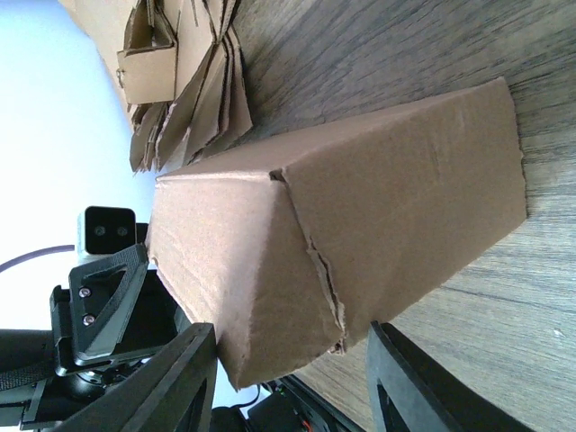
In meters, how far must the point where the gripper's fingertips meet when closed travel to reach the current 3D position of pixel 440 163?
0.07

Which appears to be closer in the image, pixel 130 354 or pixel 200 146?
pixel 130 354

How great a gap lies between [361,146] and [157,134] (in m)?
0.42

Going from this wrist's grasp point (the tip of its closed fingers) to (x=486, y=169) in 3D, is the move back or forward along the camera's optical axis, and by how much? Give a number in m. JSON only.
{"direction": "forward", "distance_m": 0.019}

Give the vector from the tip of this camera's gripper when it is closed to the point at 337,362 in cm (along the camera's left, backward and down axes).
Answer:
(-4.6, -23.3, 10.3)

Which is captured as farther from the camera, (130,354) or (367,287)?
(130,354)

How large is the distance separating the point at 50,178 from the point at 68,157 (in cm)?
5.0

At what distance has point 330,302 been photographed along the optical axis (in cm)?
8.6

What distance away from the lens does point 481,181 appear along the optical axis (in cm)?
11.3

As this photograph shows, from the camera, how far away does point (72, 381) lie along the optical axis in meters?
0.30

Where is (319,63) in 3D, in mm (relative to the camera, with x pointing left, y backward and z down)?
(-18, -192, -84)

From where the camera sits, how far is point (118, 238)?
0.30m

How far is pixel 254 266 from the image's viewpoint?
8.2 cm

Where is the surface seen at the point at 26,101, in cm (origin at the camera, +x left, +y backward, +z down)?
(46.1, -61.7, -20.4)

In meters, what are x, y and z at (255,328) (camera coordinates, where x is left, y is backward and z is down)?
(0.007, -0.080, 0.026)

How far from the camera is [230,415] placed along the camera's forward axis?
0.45m

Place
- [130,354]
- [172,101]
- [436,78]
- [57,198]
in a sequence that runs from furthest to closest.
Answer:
1. [57,198]
2. [172,101]
3. [130,354]
4. [436,78]

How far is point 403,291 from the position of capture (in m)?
0.10

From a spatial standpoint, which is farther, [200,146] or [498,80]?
[200,146]

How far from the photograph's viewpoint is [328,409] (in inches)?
15.68

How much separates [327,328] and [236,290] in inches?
0.96

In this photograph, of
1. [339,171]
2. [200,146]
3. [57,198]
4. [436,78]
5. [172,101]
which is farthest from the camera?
[57,198]

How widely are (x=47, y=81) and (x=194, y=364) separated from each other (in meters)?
0.75

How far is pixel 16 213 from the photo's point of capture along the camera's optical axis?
60.2cm

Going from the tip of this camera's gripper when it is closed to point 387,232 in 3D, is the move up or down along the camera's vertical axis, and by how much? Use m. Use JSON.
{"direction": "up", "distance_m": 0.030}

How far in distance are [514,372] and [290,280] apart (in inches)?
5.57

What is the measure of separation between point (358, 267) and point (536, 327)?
0.10 meters
